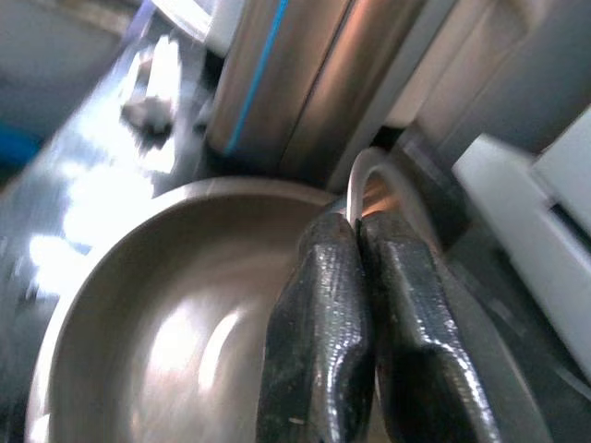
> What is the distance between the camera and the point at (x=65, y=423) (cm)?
I'd estimate 11.1 centimeters.
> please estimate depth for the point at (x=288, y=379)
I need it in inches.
Roughly 2.2 inches.
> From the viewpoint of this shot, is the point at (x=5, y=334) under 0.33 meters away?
yes
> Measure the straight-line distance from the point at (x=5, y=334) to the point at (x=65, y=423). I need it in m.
That's roughly 0.044 meters.
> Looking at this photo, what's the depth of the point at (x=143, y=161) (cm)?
I'd estimate 23.0 centimeters.
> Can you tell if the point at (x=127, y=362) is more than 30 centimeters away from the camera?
no
